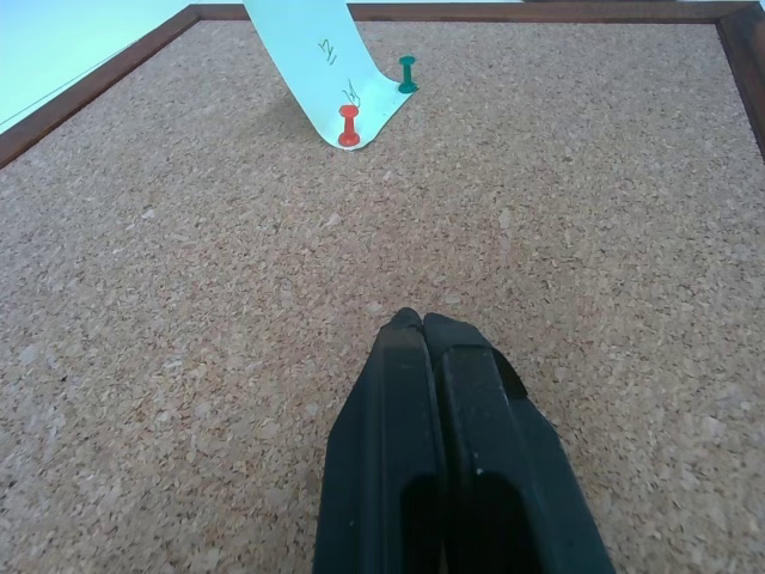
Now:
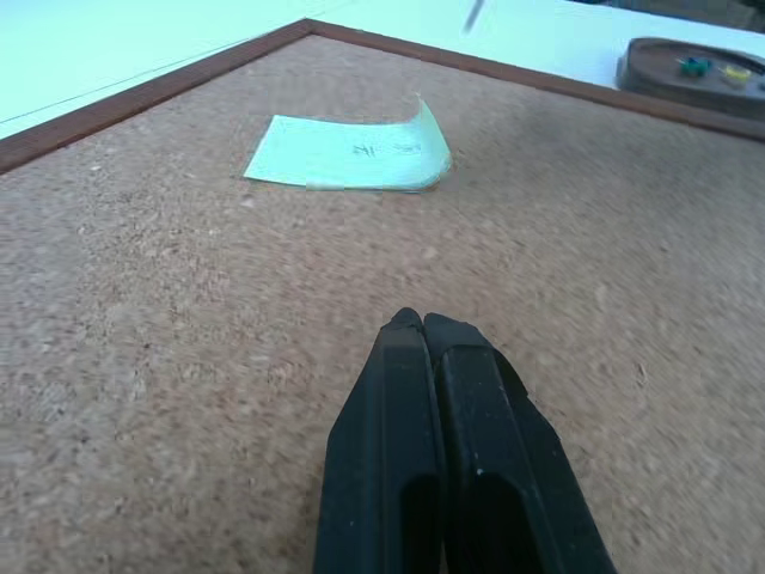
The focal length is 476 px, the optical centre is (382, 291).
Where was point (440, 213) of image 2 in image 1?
[343, 179]
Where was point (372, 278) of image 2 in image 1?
[279, 263]
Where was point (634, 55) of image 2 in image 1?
out of view
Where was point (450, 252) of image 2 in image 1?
[355, 218]
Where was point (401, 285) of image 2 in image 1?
[308, 263]
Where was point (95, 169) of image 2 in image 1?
out of view
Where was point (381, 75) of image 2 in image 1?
hidden
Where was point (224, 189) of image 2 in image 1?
[124, 209]
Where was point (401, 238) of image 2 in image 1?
[305, 215]
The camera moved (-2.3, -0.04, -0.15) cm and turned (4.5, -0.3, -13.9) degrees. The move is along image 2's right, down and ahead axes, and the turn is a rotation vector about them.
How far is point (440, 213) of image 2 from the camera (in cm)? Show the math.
Match in image 1: (343, 179)
Lens distortion: small
With the camera's turn undone = (343, 179) rotated by (-4.5, 0.3, 13.9) degrees = (369, 212)
Shift in x = 369 - 440 = -71 px
Pixels from centre = 369 - 382 = -13 px
Depth = (focal length * move right - pixels from centre * move ahead) / shift = (476 * (-2.3) - (-13) * (-0.15)) / (-71) = (-1094.8 - 1.95) / (-71) = -1096.75 / (-71) = 15.4 cm
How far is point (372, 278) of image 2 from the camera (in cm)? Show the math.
Match in image 1: (279, 263)
Lens distortion: small
With the camera's turn undone = (279, 263) rotated by (-4.5, 0.3, 13.9) degrees = (287, 277)
Shift in x = 287 - 372 = -85 px
Pixels from centre = 287 - 382 = -95 px
Depth = (focal length * move right - pixels from centre * move ahead) / shift = (476 * (-2.3) - (-95) * (-0.15)) / (-85) = (-1094.8 - 14.25) / (-85) = -1109.05 / (-85) = 13.0 cm
